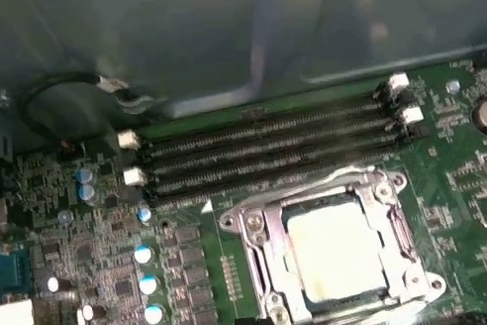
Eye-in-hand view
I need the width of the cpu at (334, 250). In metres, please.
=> 0.043 metres
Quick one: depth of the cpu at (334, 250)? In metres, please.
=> 0.192 metres
